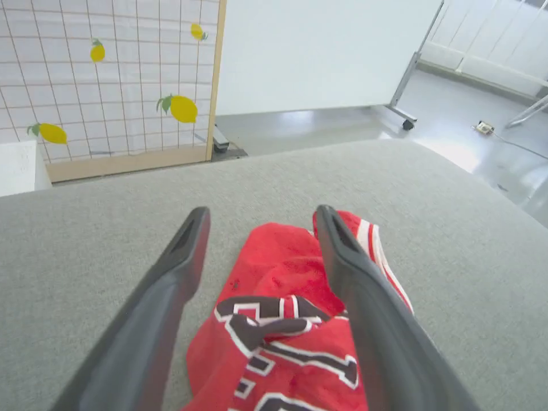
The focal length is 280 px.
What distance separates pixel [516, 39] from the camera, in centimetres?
The camera is separated from pixel [516, 39] by 277.9 centimetres.
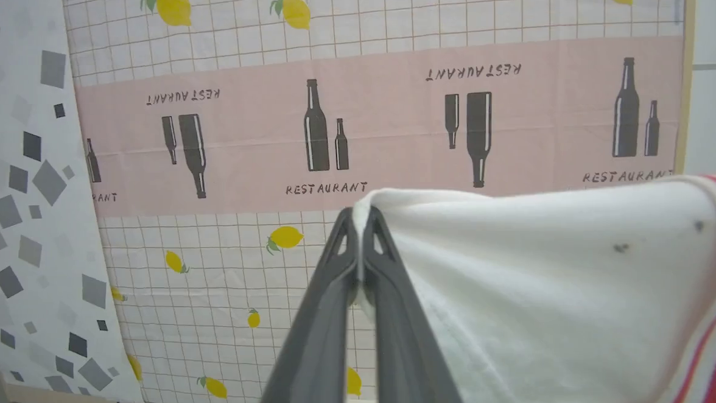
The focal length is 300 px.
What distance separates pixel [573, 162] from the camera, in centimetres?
The camera is separated from pixel [573, 162] by 58.3 centimetres.
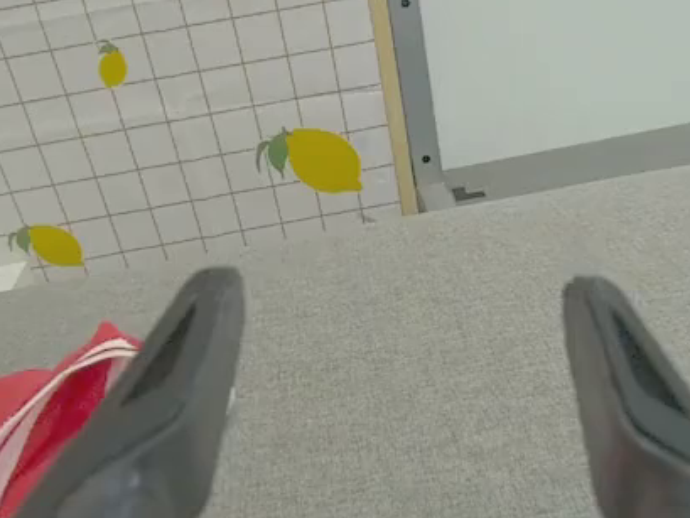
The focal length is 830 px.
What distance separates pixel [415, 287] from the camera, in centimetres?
The camera is separated from pixel [415, 287] by 39.7 centimetres.
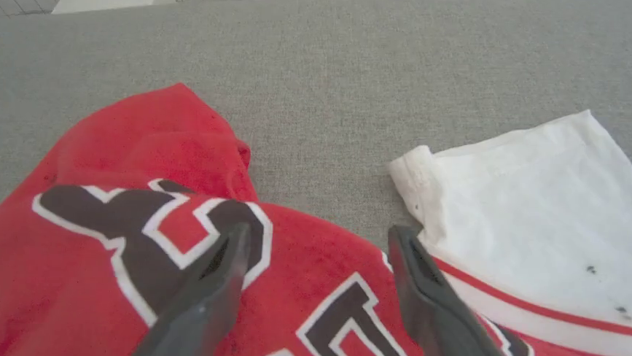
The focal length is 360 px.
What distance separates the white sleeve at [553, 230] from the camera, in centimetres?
The camera is separated from the white sleeve at [553, 230] by 16.5 centimetres.
